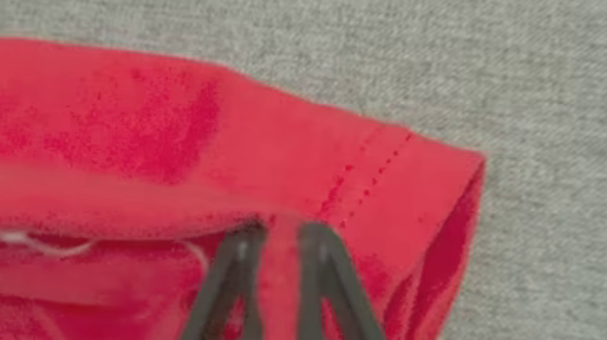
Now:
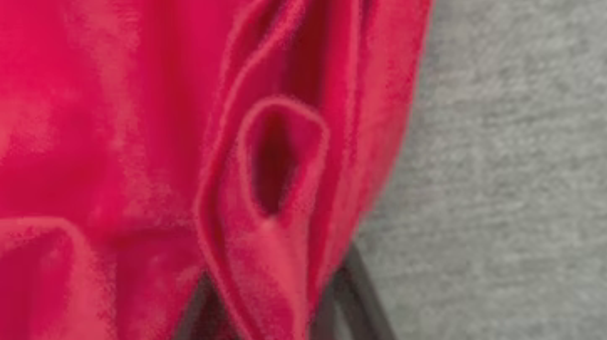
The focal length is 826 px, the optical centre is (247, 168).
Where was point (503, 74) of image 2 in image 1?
out of view
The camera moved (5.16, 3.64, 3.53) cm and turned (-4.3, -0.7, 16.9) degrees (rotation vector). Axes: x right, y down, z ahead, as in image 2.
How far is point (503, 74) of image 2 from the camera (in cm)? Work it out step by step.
Match in image 1: out of view, so can't triangulate
Depth by eye ≈ 9.6 cm
